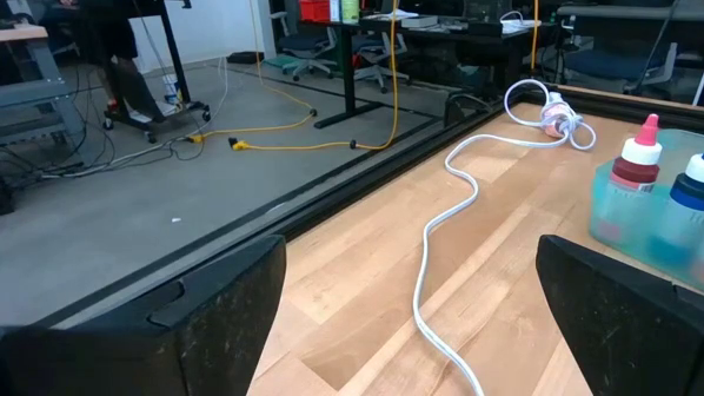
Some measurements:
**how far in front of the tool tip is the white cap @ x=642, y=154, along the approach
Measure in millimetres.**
I'd say 212mm.

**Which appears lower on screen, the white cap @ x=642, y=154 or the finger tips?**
In the photo, the finger tips appear lower than the white cap @ x=642, y=154.

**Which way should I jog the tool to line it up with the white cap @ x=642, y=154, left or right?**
Hmm, right.

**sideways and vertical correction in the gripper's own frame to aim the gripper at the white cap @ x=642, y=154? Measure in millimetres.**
Move 209mm right and 26mm down.

